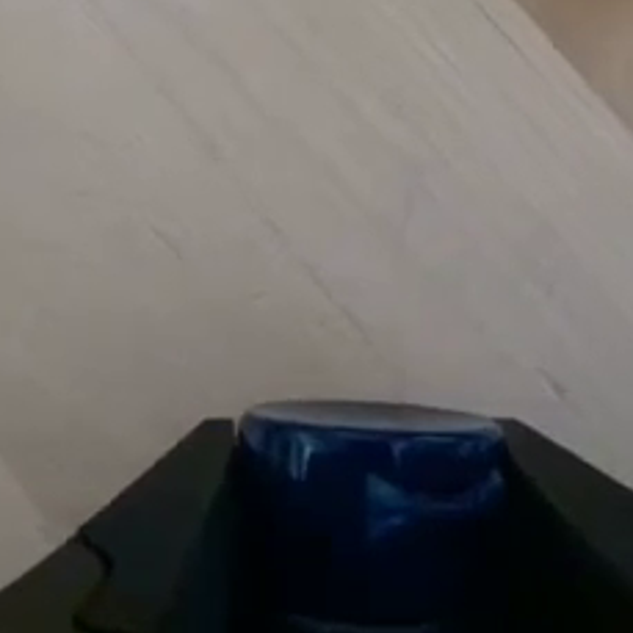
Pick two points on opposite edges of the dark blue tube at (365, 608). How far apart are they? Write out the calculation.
True size ≈ 2.5 cm
Edge pixels: (239, 608), (496, 608)
Size in pixels = 496 - 239 = 257 px
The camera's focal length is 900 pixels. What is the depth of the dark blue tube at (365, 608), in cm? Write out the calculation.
Distance = focal length * true size / size in pixels = 900 * 2.5 / 257 = 8.8 cm
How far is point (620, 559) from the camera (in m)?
0.072
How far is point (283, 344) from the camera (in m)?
0.117
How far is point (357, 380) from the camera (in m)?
0.116
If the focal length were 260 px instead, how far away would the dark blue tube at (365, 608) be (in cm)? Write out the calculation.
Distance = focal length * true size / size in pixels = 260 * 2.5 / 257 = 2.5 cm
